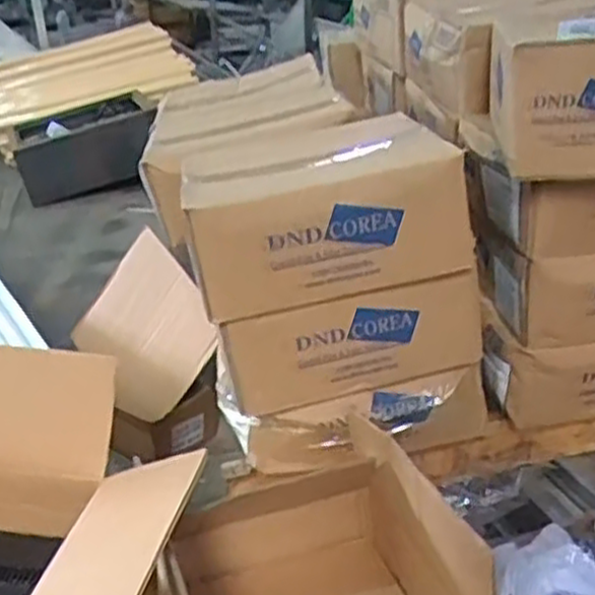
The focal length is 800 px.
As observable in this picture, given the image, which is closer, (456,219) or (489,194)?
(456,219)

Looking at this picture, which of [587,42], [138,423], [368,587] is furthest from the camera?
[138,423]

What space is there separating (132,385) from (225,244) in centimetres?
48.5

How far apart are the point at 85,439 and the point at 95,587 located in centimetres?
23.7

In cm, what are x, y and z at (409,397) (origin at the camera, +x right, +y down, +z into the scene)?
(14.0, 12.5, 99.1)

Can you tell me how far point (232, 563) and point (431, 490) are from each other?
0.332 metres

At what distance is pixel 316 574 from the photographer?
3.353 ft

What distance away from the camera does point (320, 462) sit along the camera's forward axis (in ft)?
3.305

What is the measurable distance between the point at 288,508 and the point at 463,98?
0.615m

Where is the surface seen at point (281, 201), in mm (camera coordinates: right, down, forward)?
(-16, -99, 832)

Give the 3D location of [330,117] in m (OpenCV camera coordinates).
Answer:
(0.047, -0.257, 1.155)

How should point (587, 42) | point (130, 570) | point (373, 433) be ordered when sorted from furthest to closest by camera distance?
point (373, 433)
point (587, 42)
point (130, 570)

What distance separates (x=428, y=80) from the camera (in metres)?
1.248

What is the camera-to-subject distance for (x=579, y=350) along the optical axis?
101.3 cm

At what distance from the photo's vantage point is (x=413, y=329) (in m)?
0.953

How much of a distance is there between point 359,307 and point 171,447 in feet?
1.710

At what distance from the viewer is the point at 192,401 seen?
51.14 inches

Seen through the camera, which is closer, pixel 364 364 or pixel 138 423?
pixel 364 364

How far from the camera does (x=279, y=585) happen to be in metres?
1.018

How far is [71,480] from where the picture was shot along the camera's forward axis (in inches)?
35.73

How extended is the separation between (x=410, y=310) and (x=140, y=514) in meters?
0.385

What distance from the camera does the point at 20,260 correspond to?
7.404 feet

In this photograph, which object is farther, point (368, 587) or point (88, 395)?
point (368, 587)
